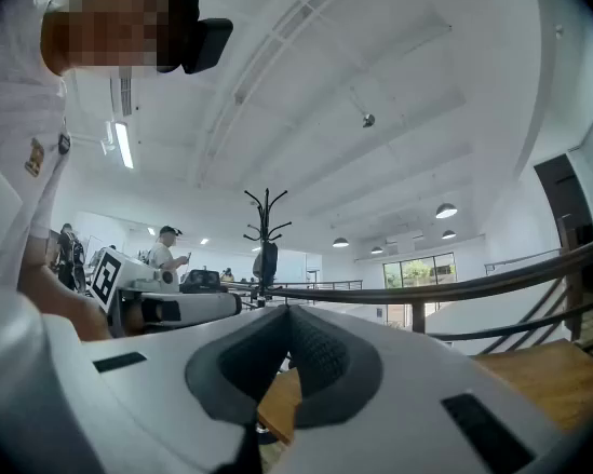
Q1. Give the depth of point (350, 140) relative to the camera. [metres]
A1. Its depth is about 3.40 m.

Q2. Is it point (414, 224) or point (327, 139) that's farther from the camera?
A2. That's point (414, 224).

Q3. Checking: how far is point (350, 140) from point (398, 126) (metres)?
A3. About 1.14 m, straight-line.

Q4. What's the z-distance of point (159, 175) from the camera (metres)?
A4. That's 3.73 m.

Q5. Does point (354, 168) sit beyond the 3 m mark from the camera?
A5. Yep.

